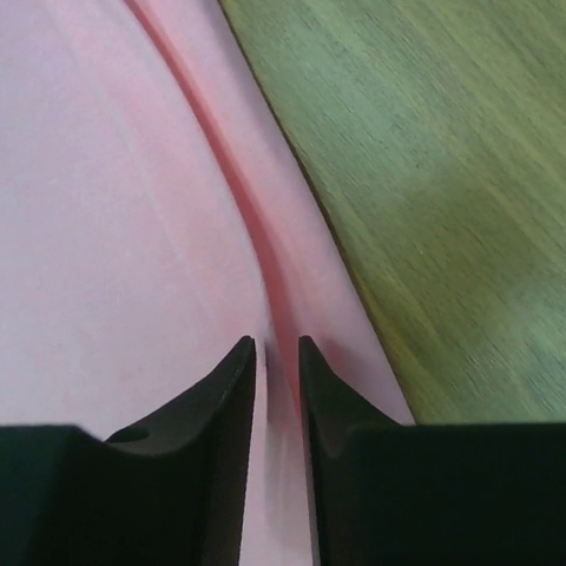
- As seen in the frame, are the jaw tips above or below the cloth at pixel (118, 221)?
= Below.
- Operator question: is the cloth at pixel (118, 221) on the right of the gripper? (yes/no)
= No.
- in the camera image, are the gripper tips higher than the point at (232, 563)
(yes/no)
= Yes.
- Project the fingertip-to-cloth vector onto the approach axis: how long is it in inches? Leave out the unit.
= 2.2
